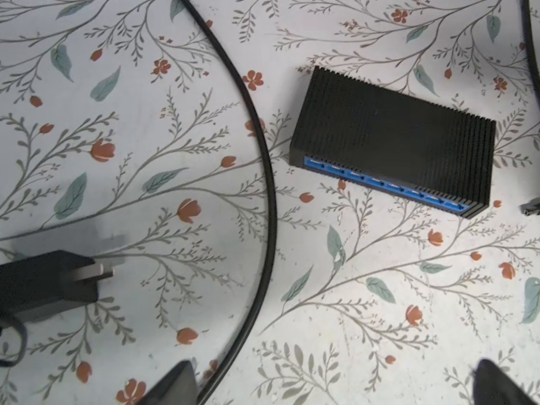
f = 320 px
**Estimate the camera's range to the black power adapter at (28, 286).**
0.195 m

**Range to the plug at (539, 207)?**
0.209 m

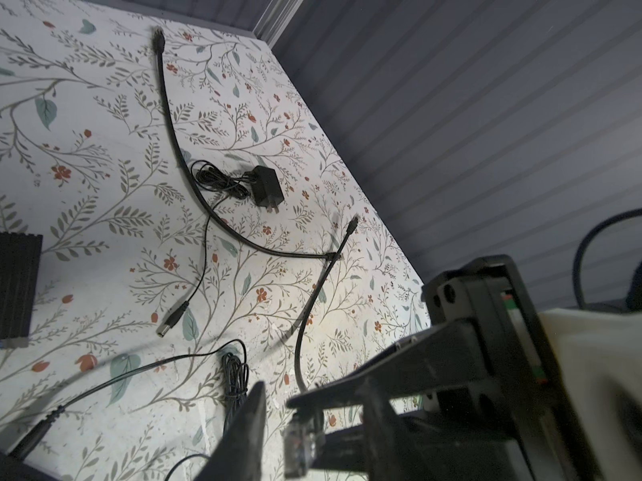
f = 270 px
**Estimate the camera's range to the point at (69, 81).**
0.264 m

**Range to the point at (383, 185)?**
0.677 m

